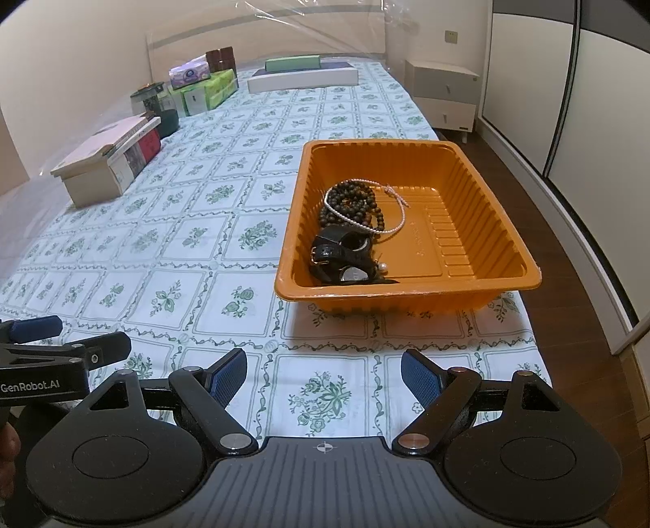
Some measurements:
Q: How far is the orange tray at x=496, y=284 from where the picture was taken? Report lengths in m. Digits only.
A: 0.202
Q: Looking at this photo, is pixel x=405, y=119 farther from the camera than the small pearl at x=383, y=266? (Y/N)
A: Y.
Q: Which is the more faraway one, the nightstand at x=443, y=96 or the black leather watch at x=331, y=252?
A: nightstand
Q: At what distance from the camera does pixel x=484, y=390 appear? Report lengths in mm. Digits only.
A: 78
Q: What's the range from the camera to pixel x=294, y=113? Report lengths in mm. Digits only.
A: 669
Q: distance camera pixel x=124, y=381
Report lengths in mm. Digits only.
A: 73
